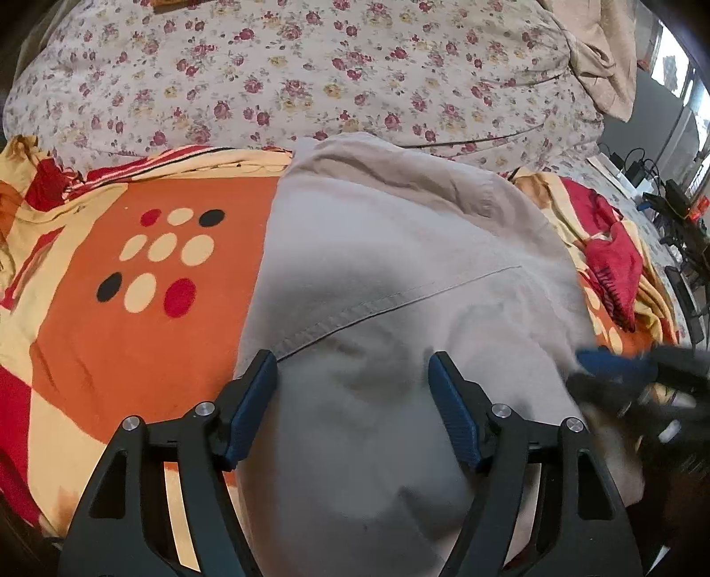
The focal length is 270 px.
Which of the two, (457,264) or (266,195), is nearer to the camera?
(457,264)

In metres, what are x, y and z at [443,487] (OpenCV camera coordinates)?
(0.034, 0.071, 0.078)

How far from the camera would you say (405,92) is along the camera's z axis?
1.107ft

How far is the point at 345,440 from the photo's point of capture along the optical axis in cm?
9.2

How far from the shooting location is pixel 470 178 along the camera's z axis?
16.6 centimetres

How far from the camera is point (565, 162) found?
416 millimetres

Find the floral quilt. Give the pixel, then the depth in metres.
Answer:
(311, 67), 0.299 metres

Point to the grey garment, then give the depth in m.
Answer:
(400, 249), 0.147 m

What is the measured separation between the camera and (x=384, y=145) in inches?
6.91

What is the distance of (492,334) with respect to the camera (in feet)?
0.410

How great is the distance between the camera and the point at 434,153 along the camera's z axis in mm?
390

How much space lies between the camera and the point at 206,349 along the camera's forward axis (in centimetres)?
15.1

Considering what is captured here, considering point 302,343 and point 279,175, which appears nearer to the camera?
point 302,343

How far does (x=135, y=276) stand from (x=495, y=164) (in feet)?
1.814

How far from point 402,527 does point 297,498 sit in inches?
1.56

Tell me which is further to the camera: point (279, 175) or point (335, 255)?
point (279, 175)

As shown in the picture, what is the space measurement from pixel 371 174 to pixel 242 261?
11.8 cm

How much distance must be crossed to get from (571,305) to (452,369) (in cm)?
11.8

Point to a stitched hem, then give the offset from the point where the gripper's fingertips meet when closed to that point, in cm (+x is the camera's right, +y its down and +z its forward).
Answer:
(377, 302), offset (1.2, -3.1, -0.3)

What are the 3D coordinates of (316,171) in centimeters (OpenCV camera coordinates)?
(-2.6, -9.0, 18.8)
